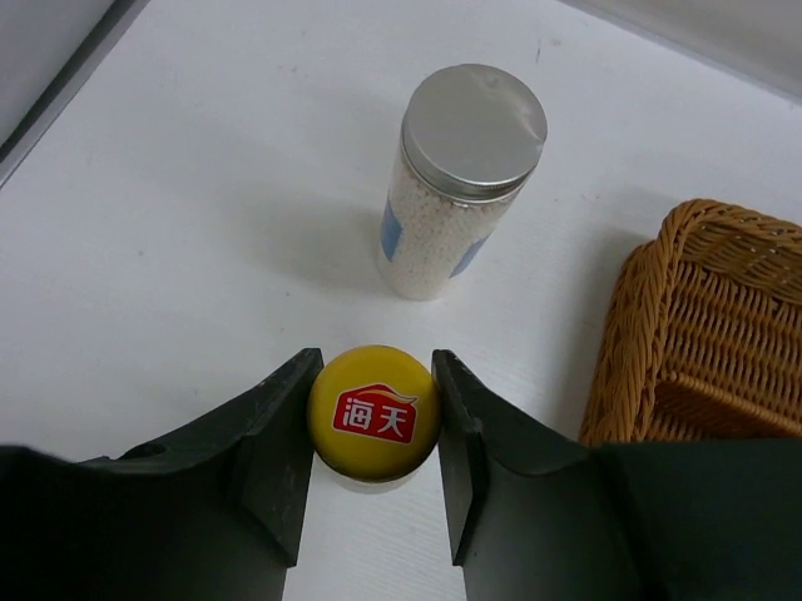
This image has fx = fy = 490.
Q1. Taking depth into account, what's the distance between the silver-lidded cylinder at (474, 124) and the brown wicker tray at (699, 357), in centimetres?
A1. around 24.8 cm

